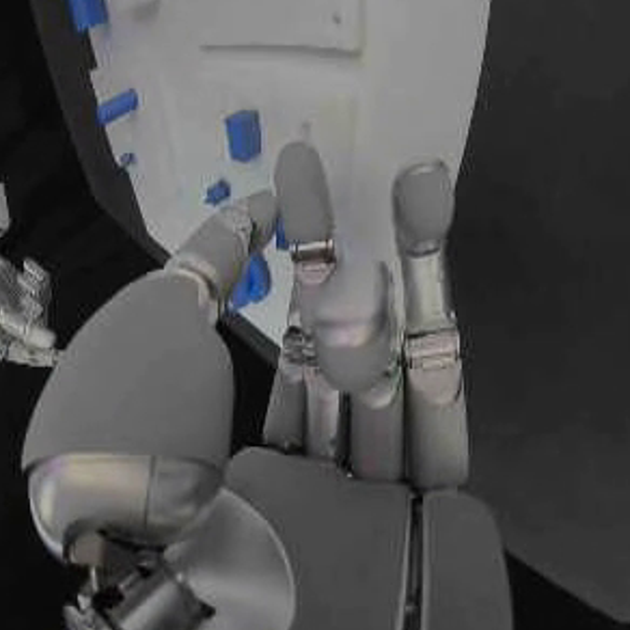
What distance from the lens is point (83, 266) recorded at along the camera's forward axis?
968mm

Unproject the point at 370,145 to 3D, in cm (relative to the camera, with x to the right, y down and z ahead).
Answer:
(3.0, -6.8, 14.0)

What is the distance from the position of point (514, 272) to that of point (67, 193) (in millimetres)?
1540

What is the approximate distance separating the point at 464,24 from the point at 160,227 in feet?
1.266

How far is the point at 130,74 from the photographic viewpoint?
192 mm

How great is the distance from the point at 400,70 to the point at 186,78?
15.6cm

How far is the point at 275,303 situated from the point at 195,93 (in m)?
0.161

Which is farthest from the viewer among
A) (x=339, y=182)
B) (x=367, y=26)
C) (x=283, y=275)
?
(x=283, y=275)

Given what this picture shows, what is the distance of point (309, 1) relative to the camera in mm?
106

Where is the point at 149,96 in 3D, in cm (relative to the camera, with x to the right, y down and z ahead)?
(-13.5, -14.9, 19.5)

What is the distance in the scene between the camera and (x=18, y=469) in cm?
51.9

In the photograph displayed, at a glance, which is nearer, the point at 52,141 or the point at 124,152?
the point at 124,152

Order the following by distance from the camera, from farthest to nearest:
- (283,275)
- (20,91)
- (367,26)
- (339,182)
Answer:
(20,91) → (283,275) → (339,182) → (367,26)

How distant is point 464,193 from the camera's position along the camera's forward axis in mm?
135

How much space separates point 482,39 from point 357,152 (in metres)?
0.076

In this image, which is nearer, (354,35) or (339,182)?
(354,35)

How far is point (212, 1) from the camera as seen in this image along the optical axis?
0.414 ft

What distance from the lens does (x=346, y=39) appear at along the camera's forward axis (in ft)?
0.365

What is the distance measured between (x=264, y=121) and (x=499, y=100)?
5.02 inches

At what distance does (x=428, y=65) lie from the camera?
105mm

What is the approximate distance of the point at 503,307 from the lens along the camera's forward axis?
155 mm

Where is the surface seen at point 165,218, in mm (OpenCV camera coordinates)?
(-188, -98, 334)

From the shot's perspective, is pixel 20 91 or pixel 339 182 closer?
pixel 339 182
